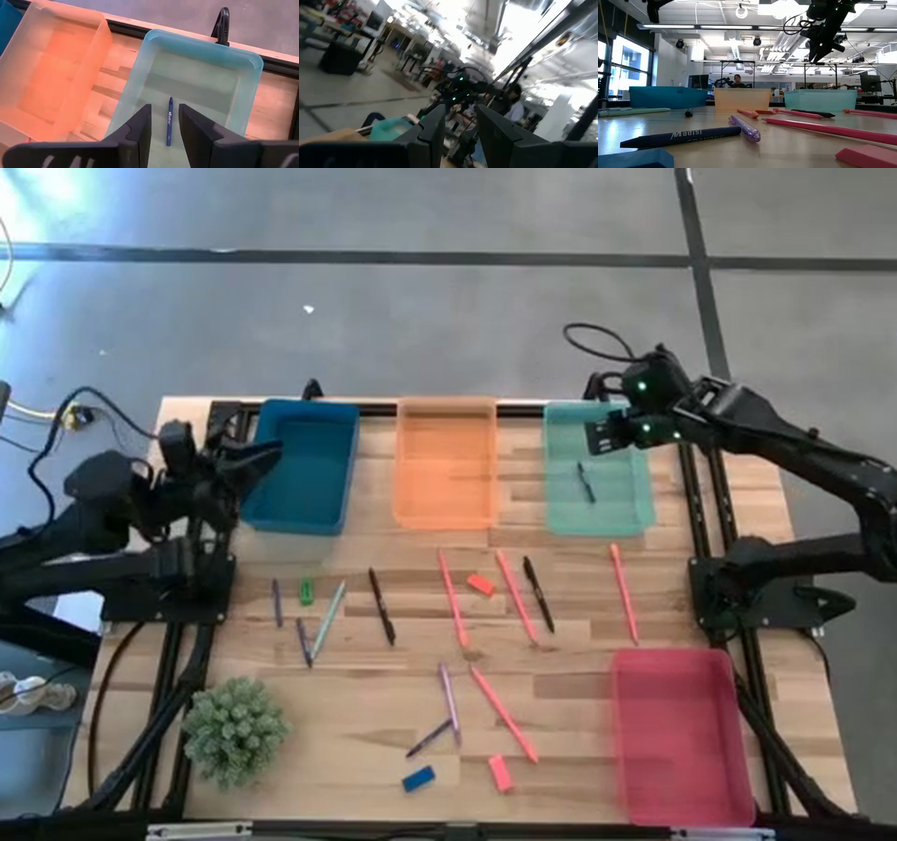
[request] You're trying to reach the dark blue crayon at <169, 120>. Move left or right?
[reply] That's right.
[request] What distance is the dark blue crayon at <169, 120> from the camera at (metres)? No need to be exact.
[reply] 0.28 metres, roughly.
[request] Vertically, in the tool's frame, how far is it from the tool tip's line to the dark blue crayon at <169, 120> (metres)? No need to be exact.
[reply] A correction of 0.10 metres down.
